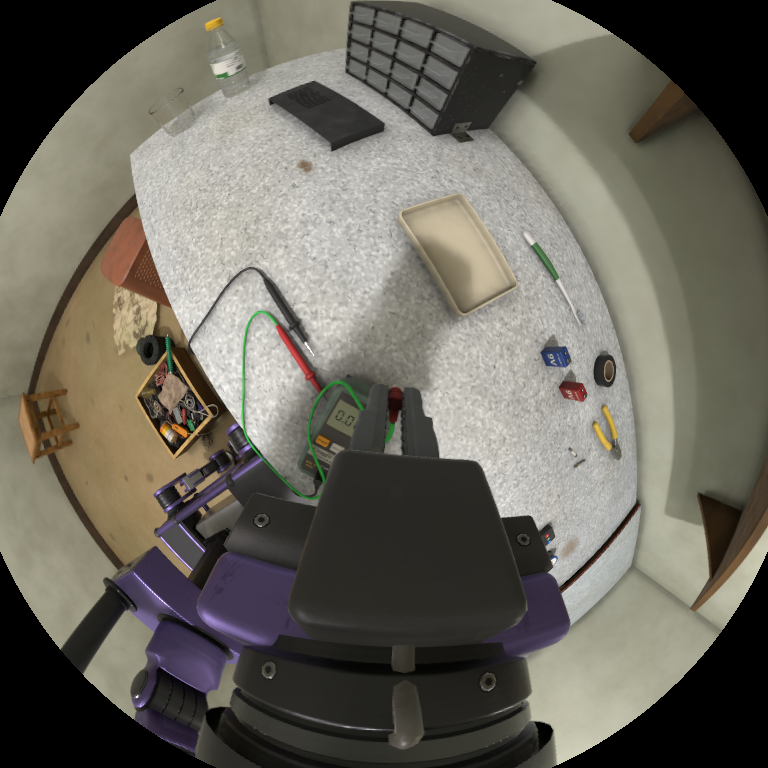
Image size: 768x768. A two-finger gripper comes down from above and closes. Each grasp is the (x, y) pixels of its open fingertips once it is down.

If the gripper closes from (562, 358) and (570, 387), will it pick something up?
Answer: No

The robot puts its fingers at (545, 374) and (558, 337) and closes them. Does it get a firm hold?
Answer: Yes

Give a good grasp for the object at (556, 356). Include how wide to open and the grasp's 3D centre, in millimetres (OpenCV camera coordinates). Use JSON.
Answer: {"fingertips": [[546, 340], [558, 371]], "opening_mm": 53, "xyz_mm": [251, -41, 316]}

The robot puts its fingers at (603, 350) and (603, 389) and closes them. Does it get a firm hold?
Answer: Yes

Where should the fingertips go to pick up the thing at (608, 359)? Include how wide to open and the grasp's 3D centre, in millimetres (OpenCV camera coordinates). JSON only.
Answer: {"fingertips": [[600, 391], [603, 348]], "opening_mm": 81, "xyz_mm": [416, -26, 354]}

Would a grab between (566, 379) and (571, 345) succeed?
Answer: No

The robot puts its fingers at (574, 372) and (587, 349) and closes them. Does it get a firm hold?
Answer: No

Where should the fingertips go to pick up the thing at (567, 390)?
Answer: [[563, 378], [574, 404]]

